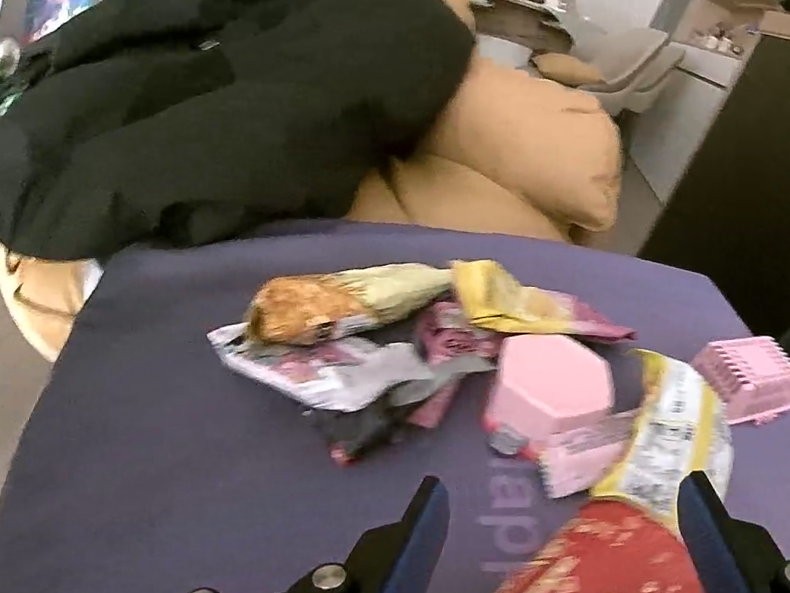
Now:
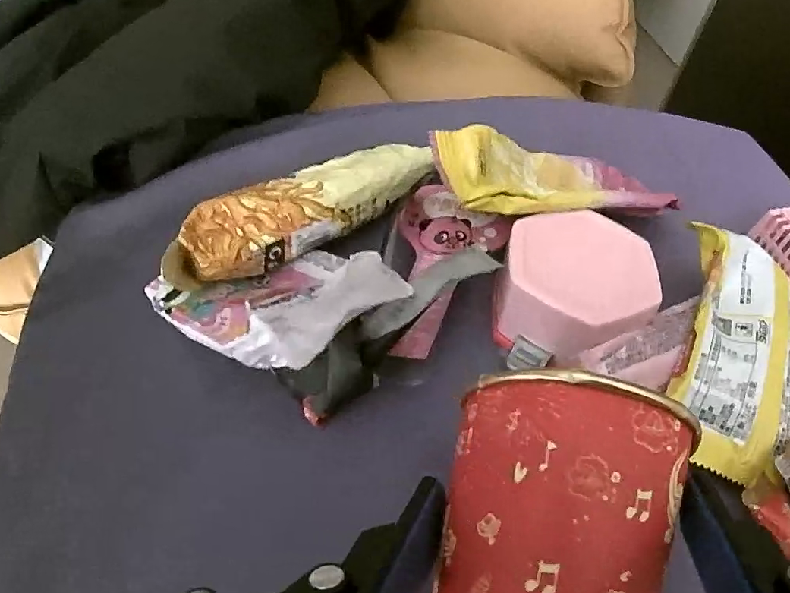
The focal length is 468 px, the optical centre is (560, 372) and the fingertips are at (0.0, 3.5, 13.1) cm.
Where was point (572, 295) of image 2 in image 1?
[545, 396]
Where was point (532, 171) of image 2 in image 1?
[523, 301]
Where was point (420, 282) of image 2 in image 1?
[435, 372]
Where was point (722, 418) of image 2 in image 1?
[651, 494]
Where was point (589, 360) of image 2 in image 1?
[553, 442]
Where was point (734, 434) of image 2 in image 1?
[660, 507]
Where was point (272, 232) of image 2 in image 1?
[326, 314]
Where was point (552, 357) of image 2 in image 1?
[526, 439]
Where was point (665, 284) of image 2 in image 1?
[617, 395]
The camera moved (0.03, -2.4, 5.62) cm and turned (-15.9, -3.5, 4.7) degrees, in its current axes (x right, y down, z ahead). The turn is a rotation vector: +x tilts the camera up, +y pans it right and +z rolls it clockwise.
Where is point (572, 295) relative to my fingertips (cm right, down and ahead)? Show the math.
Match in image 1: (545, 396)
Lens distortion: small
Without the rotation = (545, 396) rotated by (15.9, 3.5, -4.7) degrees = (570, 264)
Parallax in y = 264 − 295 = -31 px
Pixels from centre = 264 − 372 = -108 px
Depth = (focal length × move down − pixels from centre × move ahead) / parallax = (468 × (-2.4) − (-108) × 5.62) / (-31) = (-1123.2 − (-606.96)) / (-31) = -516.24 / (-31) = 16.7 cm
Right of the camera = (x − centre x) × depth / focal length = (572 − 560) × 16.7 / 468 = 0.4 cm
Down from the camera = (y − centre y) × depth / focal length = (295 − 372) × 16.7 / 468 = -2.7 cm
Offset = (right, down, depth) − fingertips = (0.4, -2.7, 16.7) − (0.0, 3.5, 13.1) = (0.4, -6.2, 3.6) cm
If I closed now, would that point be between the fingertips? no
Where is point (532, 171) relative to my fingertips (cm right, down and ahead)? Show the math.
Match in image 1: (523, 301)
Lens distortion: small
Without the rotation = (523, 301) rotated by (15.9, 3.5, -4.7) degrees = (538, 162)
Parallax in y = 162 − 171 = -9 px, too small to triangulate
Depth ≈ 19.6 cm
Right of the camera ≈ -1.2 cm
Down from the camera ≈ -9.0 cm
Offset = (right, down, depth) − fingertips = (-1.2, -9.0, 19.6) − (0.0, 3.5, 13.1) = (-1.2, -12.5, 6.5) cm
If I closed now, would that point be between the fingertips? no
